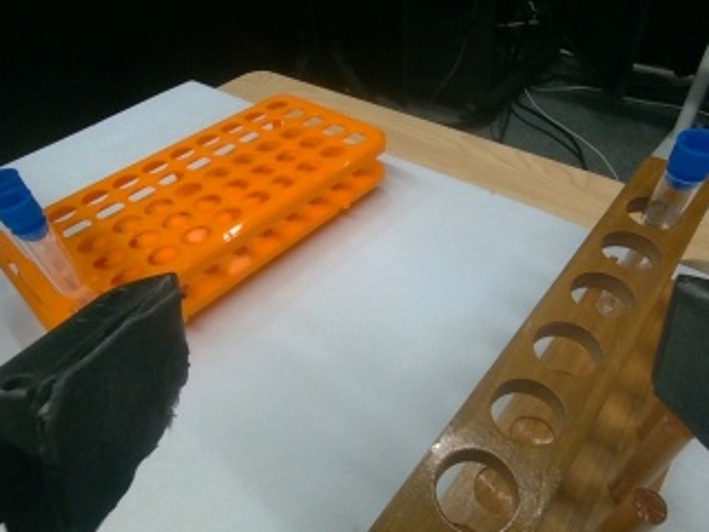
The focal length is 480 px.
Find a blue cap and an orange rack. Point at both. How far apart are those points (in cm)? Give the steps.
Blue cap: pixel (701, 147), depth ≈ 17.7 cm
Orange rack: pixel (198, 213), depth ≈ 29.7 cm
Gap in the image plane ≈ 22.9 cm
Depth gap = 29.7 - 17.7 = 12.0 cm
Straight-line distance = √(gap in the image plane² + depth gap²) = √(22.9² + 12.0²) = 25.9 cm
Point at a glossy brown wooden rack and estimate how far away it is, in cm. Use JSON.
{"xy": [521, 411], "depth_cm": 22.4}
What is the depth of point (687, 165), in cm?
17.7
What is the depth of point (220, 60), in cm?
137.0
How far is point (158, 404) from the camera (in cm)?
7.6
